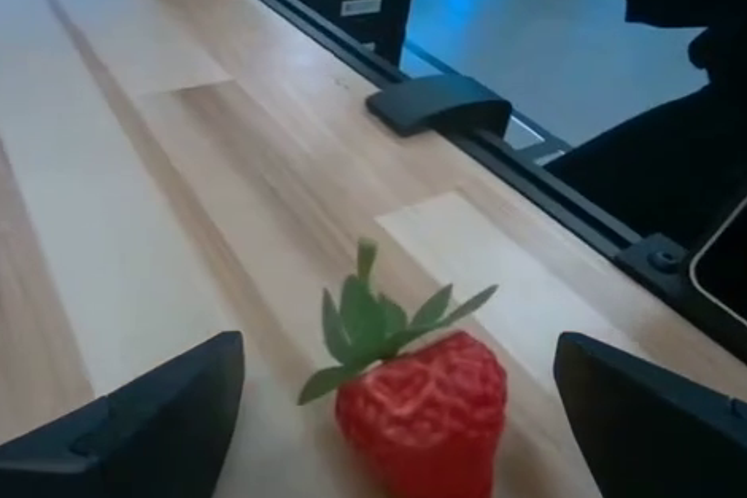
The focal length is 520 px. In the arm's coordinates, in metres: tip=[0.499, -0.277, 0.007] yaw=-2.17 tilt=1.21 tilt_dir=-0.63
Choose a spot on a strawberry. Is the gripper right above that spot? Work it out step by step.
Strawberry: pixel (420, 400)
Where the gripper would land: (410, 354)
Gap right in the picture ≈ -0.001 m
Gap up in the picture ≈ -0.021 m
Picture right, in the arm's axes = (cos(yaw), sin(yaw)) = (cos(-2.17), sin(-2.17)) = (-0.564, -0.826)
Picture up, in the arm's axes = (-sin(yaw), cos(yaw)) = (0.826, -0.564)
Move = gap right × picture right + gap up × picture up = -0.001 × (-0.564, -0.826) + (-0.021) × (0.826, -0.564) = (-0.017, 0.013) m
Goal = tip + move = (0.499, -0.277) + (-0.017, 0.013) = (0.482, -0.264) m
Length of the move = √((-0.017)² + 0.013²) = 0.021 m
Lined up (within 0.02 m)? 0.021 ≥ 0.02, so no
